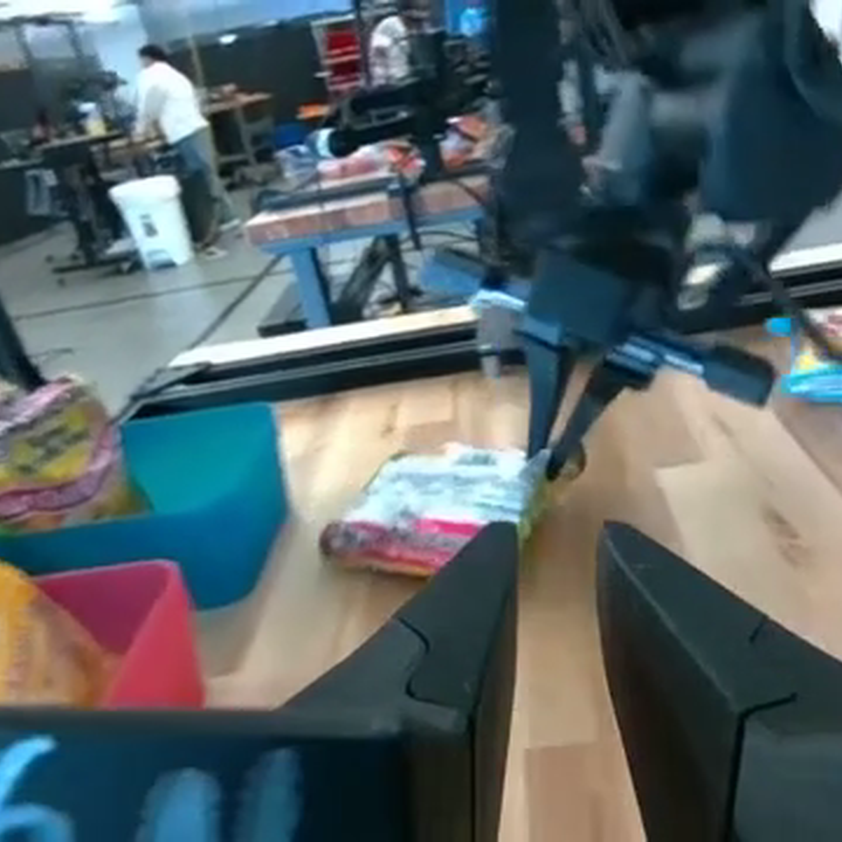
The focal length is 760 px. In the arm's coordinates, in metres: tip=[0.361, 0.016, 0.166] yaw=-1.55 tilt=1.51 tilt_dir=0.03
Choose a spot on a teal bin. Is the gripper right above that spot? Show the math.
Teal bin: at (202, 454)
Going straight down, the gripper lands: below the picture
Offset right in the picture ≈ -0.227 m
Offset up in the picture ≈ 0.355 m
Picture right, in the arm's axes = (cos(yaw), sin(yaw)) = (cos(-1.55), sin(-1.55)) = (0.021, -1.000)
Picture up, in the arm's axes = (-sin(yaw), cos(yaw)) = (1.000, 0.021)
Move = offset right * picture right + offset up * picture up = -0.227 * (0.021, -1.000) + 0.355 * (1.000, 0.021) = (0.350, 0.234) m
Target = tip + move = (0.361, 0.016) + (0.350, 0.234) = (0.711, 0.250) m
Length of the move = sqrt(0.350^2 + 0.234^2) = 0.421 m
Lined up (within 0.02 m)? 0.421 >= 0.02, so no
